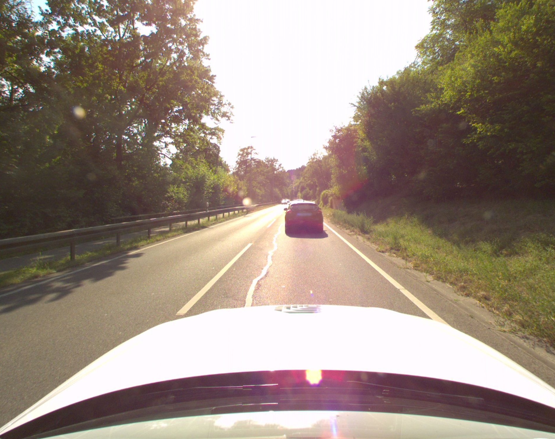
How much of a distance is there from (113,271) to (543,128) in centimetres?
1145

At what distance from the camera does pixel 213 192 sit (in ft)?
96.9

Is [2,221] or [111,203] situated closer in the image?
[2,221]

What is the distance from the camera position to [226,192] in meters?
38.0

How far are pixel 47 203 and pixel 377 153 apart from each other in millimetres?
15710

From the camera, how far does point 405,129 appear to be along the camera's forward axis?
1299cm

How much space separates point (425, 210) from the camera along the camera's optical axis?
1159 centimetres

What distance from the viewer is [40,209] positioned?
11.0 meters

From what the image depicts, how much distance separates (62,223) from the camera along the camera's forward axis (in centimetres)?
1165

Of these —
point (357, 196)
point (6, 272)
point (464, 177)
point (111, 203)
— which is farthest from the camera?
point (357, 196)

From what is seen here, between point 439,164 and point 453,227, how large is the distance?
323 centimetres

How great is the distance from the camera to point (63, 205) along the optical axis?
1193 cm

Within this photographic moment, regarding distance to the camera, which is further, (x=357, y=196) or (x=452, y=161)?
(x=357, y=196)

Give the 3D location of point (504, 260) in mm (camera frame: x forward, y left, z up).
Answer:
(5412, -4476, -789)

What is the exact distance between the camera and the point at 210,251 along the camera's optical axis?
8.60 meters

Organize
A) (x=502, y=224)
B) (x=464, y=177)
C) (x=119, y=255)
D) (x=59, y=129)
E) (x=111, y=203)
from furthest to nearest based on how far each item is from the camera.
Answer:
(x=111, y=203)
(x=464, y=177)
(x=59, y=129)
(x=119, y=255)
(x=502, y=224)

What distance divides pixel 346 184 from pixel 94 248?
62.1 feet

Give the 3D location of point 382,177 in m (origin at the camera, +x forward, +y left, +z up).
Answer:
(20.55, -7.85, 3.08)

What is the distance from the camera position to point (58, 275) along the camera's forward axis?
6387 millimetres

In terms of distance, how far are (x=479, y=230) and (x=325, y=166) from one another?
56555 millimetres

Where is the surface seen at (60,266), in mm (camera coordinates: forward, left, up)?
(7426, 5294, -1098)

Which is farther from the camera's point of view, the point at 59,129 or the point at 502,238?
the point at 59,129

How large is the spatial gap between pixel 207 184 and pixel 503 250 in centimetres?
2529
